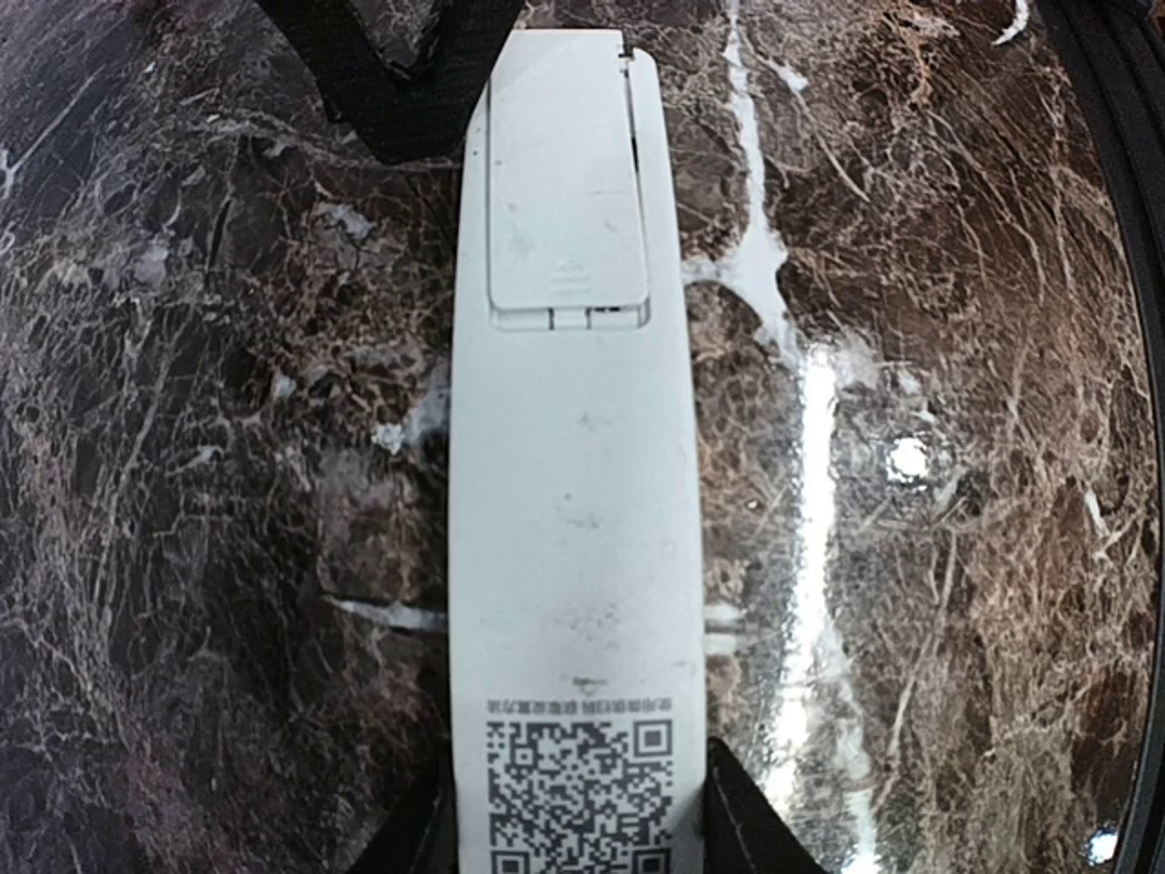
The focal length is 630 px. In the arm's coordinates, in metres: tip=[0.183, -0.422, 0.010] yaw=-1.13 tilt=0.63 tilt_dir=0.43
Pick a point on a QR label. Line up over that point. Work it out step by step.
QR label: pixel (579, 791)
Spot straight below the gripper: (581, 763)
Error right in the image ≈ -0.001 m
Error up in the image ≈ 0.003 m
Image right, in the arm's axes = (cos(yaw), sin(yaw)) = (cos(-1.13), sin(-1.13)) = (0.427, -0.904)
Image up, in the arm's axes = (-sin(yaw), cos(yaw)) = (0.904, 0.427)
Move = error right × image right + error up × image up = -0.001 × (0.427, -0.904) + 0.003 × (0.904, 0.427) = (0.002, 0.002) m
New position = tip + move = (0.183, -0.422) + (0.002, 0.002) = (0.185, -0.420) m
Length of the move = √(0.002² + 0.002²) = 0.003 m
Already lined up (within 0.02 m)? 0.003 < 0.02, so yes
